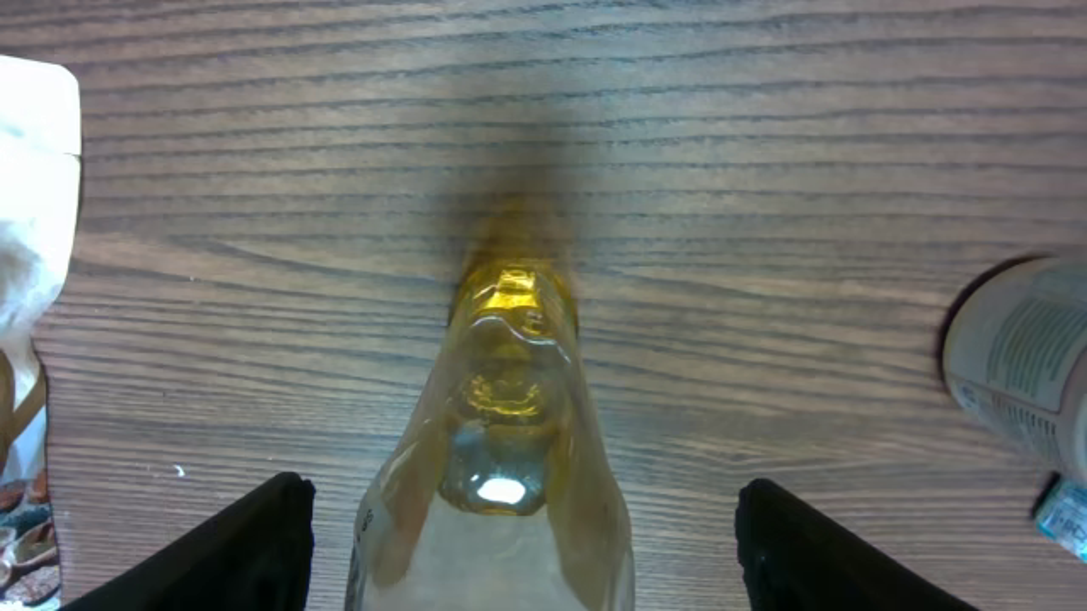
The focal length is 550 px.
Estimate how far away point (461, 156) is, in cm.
18.5
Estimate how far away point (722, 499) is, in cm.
22.4
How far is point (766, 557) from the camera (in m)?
0.084
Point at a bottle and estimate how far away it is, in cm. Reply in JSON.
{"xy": [1013, 358], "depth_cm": 17.1}
